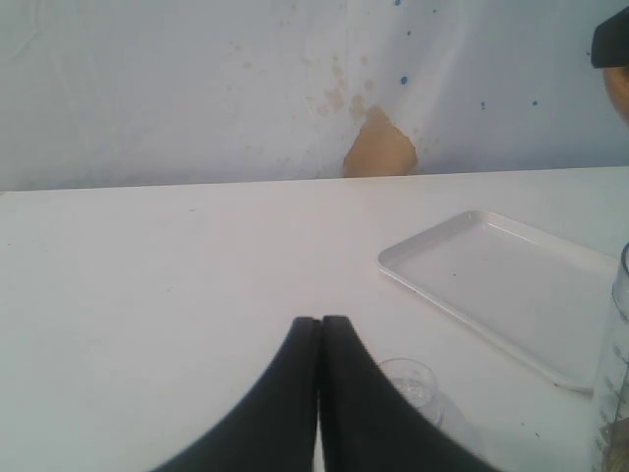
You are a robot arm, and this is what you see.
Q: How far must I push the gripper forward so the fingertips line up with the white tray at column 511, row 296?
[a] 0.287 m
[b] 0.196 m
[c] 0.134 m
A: [a]
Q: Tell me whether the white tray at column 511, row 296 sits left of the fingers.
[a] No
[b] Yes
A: [a]
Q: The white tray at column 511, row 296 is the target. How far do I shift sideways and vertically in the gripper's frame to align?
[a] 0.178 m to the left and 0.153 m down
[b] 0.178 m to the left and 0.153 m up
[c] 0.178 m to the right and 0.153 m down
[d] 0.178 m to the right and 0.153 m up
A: [c]
